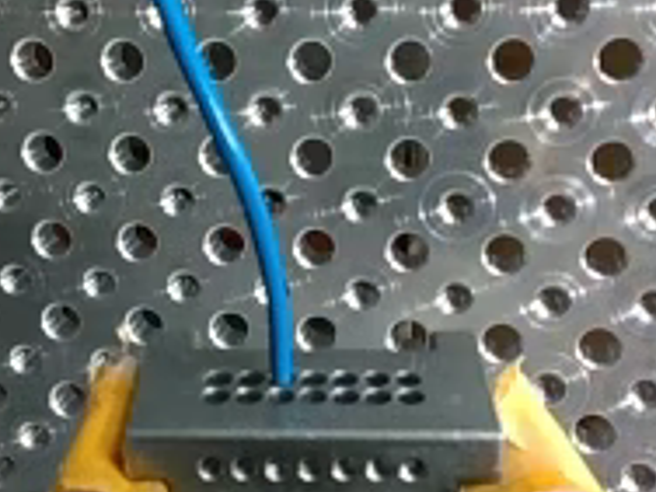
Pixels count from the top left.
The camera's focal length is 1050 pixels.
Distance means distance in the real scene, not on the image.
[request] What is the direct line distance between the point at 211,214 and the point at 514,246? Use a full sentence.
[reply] The distance from the point at 211,214 to the point at 514,246 is 6.5 cm.
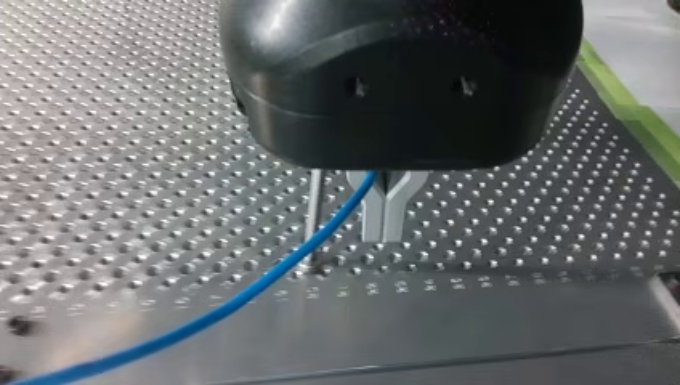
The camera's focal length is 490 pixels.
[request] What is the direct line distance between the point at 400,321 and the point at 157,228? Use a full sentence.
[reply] The distance from the point at 400,321 to the point at 157,228 is 17.8 cm.
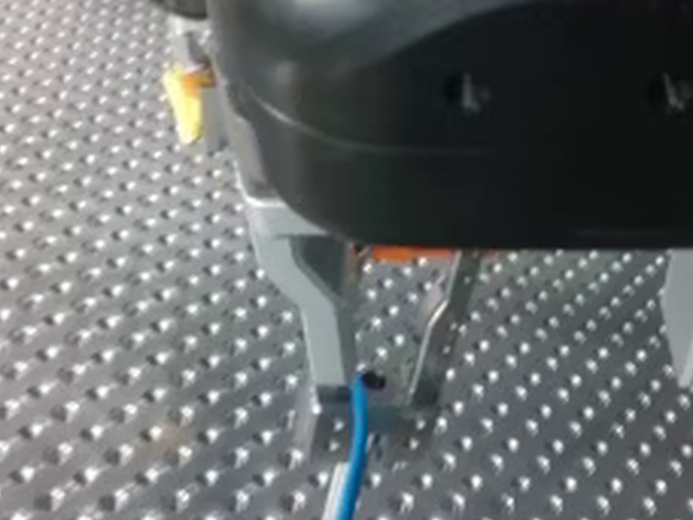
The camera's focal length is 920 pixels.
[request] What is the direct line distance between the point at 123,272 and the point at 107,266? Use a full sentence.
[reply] The distance from the point at 123,272 to the point at 107,266 is 0.8 cm.
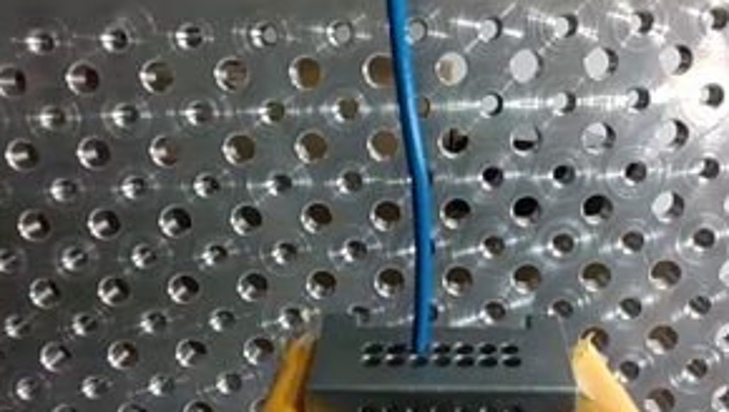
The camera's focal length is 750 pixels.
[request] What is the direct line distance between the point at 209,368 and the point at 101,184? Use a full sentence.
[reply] The distance from the point at 209,368 to the point at 101,184 is 6.1 cm.
